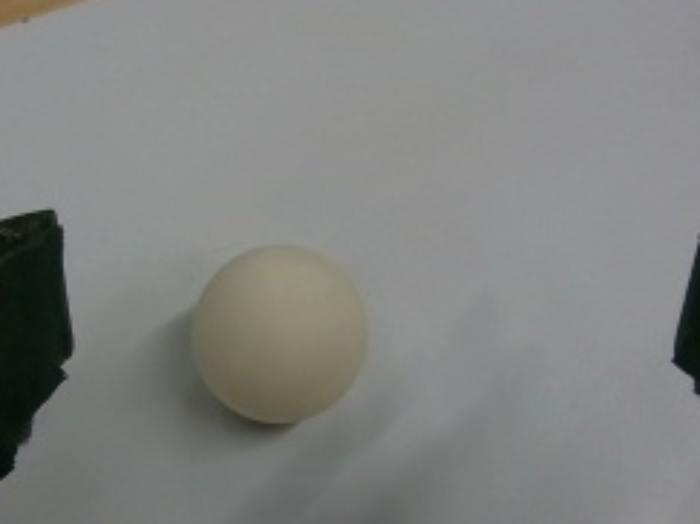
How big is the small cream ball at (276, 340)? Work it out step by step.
Actual size: about 3.8 cm
Edge pixels: (239, 415), (319, 255)
Size in pixels = sqrt((319 - 239)^2 + (415 - 255)^2) = 179 px
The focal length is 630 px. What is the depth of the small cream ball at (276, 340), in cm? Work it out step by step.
Distance = focal length * actual size / size in pixels = 630 * 3.8 / 179 = 13.4 cm
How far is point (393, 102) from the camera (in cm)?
23.9
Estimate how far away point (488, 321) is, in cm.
17.5
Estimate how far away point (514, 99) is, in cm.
25.0
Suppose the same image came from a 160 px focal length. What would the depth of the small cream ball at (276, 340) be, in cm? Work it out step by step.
Distance = focal length * actual size / size in pixels = 160 * 3.8 / 179 = 3.4 cm
